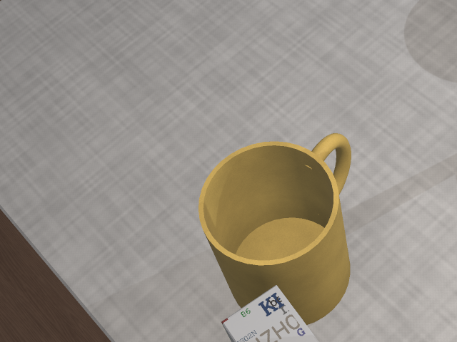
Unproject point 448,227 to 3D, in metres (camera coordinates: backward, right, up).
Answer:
(-0.592, 0.149, -0.038)

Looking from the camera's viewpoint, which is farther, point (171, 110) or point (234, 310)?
point (171, 110)

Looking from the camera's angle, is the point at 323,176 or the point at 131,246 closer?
the point at 323,176

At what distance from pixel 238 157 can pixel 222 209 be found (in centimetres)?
4.1

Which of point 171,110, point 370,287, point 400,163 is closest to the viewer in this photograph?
point 370,287

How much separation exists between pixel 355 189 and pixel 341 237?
96mm

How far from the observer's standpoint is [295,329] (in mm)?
476

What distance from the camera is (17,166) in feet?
2.252

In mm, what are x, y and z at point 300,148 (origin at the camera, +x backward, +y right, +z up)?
(-529, 44, 14)

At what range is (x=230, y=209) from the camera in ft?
1.873

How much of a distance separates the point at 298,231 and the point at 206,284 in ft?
0.240

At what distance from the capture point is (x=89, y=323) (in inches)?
64.24

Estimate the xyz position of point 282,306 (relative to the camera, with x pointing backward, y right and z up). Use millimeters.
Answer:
(-484, 30, -75)

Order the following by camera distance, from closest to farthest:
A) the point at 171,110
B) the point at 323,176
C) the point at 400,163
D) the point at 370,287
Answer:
the point at 323,176 < the point at 370,287 < the point at 400,163 < the point at 171,110

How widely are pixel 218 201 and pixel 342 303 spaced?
11.0cm

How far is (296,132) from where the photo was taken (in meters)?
0.654

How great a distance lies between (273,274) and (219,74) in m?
0.239

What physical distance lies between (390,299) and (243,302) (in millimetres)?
97

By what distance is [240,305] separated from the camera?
0.583 meters

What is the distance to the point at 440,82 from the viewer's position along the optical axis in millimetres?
654

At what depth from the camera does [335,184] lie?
51.2cm

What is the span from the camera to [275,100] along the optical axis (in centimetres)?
67.3

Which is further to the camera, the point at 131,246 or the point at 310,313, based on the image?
the point at 131,246
